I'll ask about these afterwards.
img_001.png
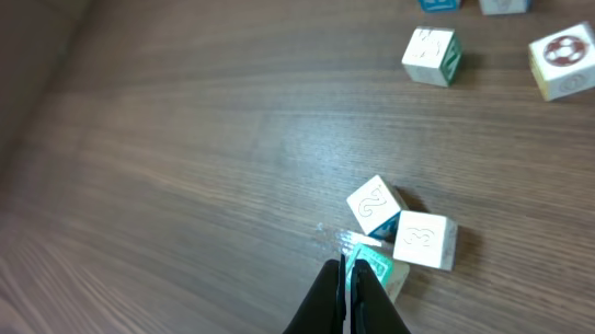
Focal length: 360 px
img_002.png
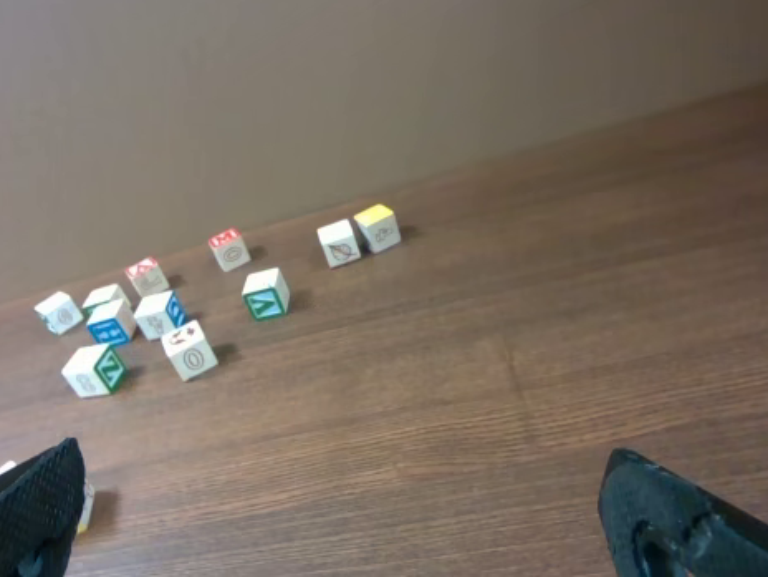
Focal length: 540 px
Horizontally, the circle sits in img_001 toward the right.
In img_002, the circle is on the left.
